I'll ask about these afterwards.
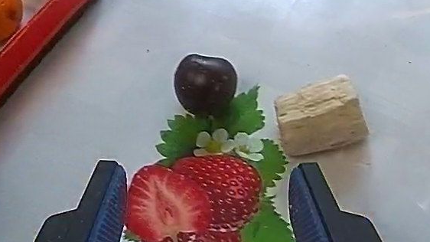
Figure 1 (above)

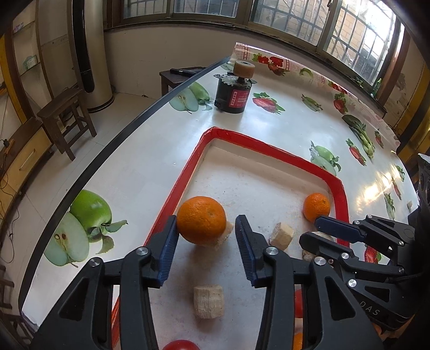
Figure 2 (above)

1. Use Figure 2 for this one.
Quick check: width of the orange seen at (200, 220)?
My estimate is 3.5 cm.
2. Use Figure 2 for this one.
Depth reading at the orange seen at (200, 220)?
It's 10.4 cm away.
